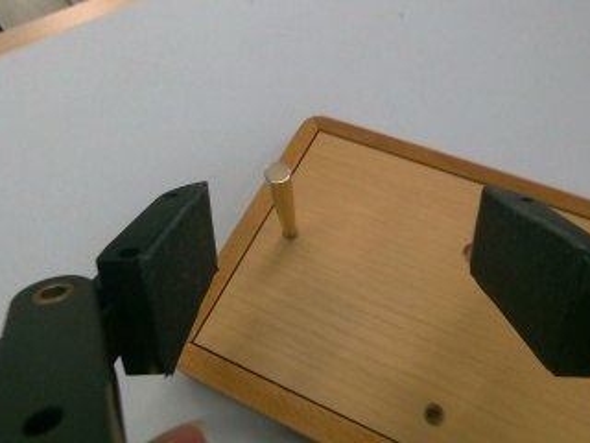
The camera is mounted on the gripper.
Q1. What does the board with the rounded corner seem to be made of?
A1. Wood

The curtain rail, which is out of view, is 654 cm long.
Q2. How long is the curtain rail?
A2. 654 cm

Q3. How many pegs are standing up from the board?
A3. Just one

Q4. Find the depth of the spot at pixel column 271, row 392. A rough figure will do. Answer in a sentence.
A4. The z-distance from the camera to the spot at pixel column 271, row 392 is 5 in.

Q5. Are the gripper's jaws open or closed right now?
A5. The gripper is open, with a wide gap between its jaws.

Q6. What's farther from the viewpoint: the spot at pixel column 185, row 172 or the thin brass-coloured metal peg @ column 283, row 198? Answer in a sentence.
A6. Ranking the spot at pixel column 185, row 172 and the thin brass-coloured metal peg @ column 283, row 198 by depth, the farther comes out as the spot at pixel column 185, row 172.

